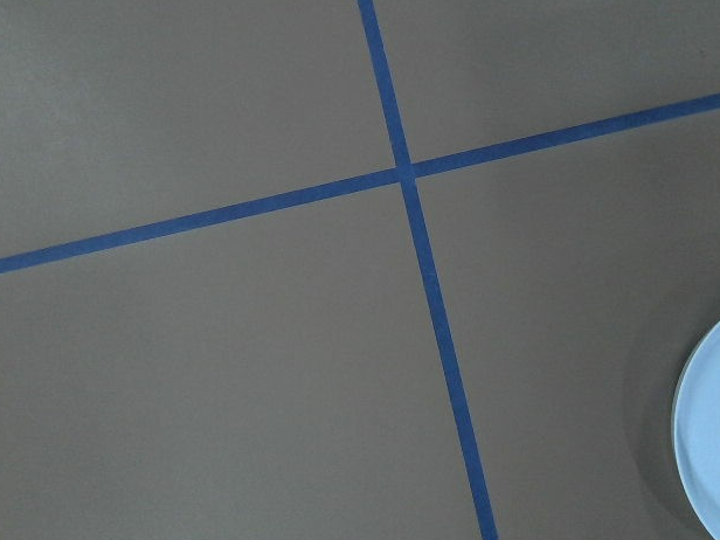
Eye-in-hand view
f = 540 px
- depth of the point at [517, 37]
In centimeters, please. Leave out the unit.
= 36.0
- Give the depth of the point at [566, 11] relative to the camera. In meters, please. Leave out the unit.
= 0.358
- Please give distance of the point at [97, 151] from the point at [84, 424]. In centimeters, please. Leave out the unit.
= 18.7
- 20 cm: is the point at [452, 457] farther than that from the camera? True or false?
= true
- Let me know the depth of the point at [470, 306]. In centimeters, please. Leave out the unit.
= 35.9
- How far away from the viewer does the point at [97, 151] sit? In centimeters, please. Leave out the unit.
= 37.2
